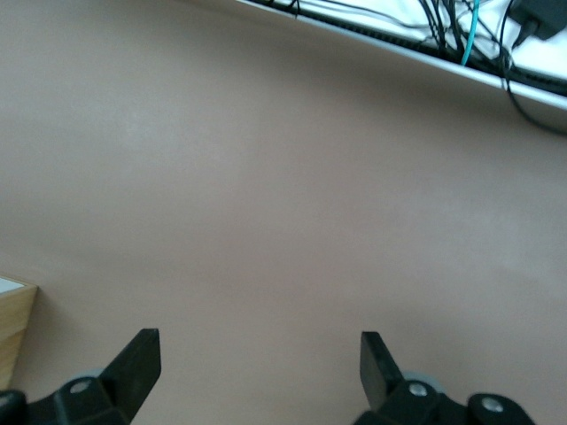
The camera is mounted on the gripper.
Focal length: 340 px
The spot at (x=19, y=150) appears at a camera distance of 56.6 centimetres.
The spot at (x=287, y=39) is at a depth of 56.4 centimetres.
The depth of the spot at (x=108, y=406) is 10.0 centimetres.
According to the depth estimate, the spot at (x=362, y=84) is 56.5 centimetres from the camera.
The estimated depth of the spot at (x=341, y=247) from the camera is 56.9 centimetres.
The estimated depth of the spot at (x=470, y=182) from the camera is 56.8 centimetres.
